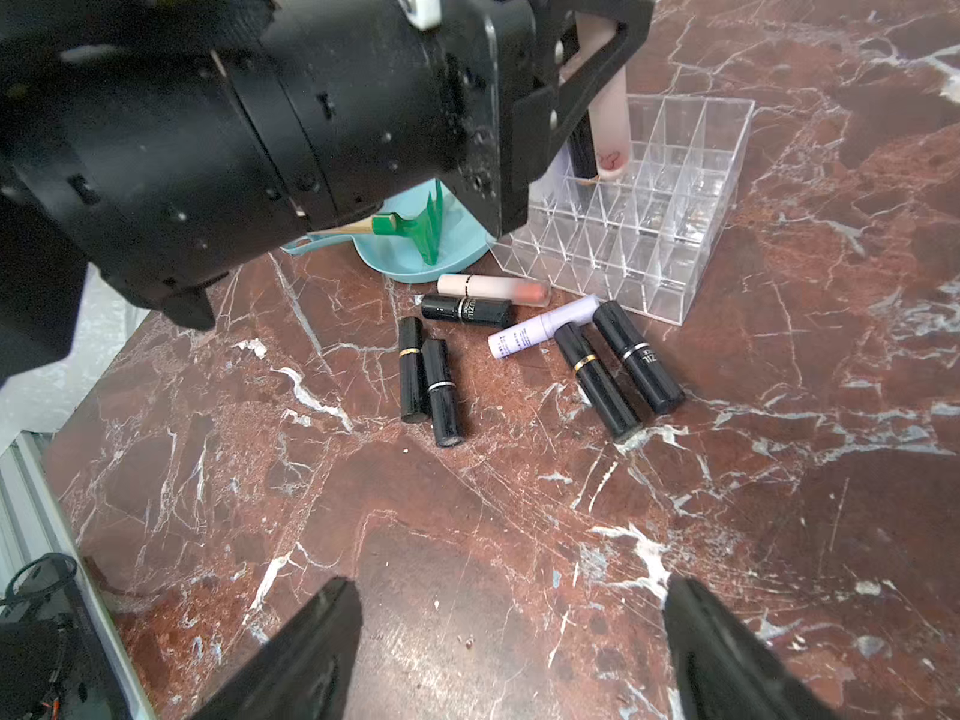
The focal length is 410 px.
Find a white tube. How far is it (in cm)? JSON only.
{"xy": [533, 331], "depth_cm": 28.3}
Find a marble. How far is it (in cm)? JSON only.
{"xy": [865, 478], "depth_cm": 20.2}
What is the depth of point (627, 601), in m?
0.217
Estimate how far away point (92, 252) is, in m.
0.101
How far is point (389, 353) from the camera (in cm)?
34.2
